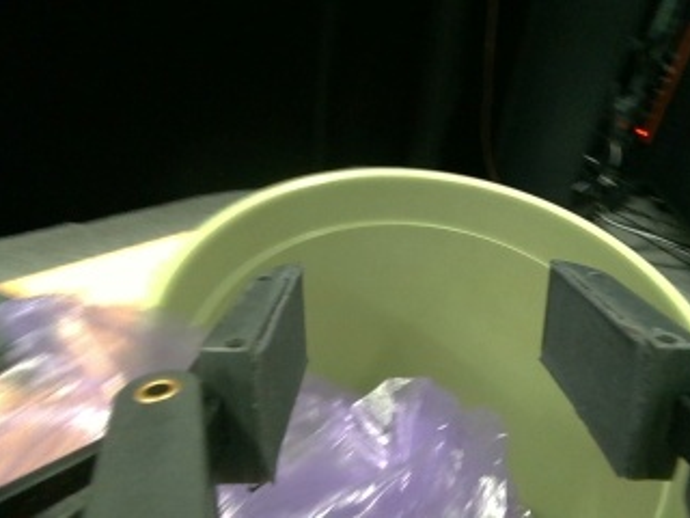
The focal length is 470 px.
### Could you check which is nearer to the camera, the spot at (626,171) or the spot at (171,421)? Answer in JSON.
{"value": "spot at (171,421)"}

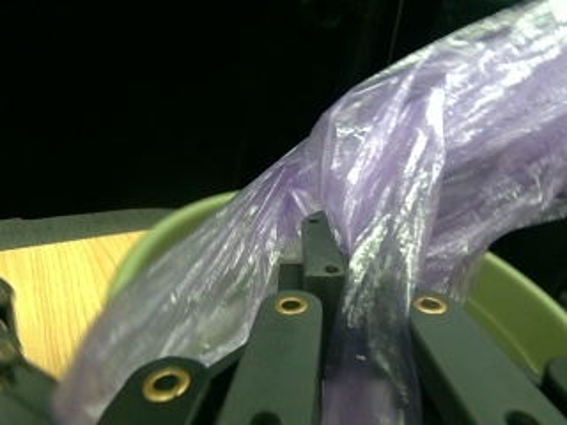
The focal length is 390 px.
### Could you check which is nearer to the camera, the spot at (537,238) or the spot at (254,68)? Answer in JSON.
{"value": "spot at (254,68)"}

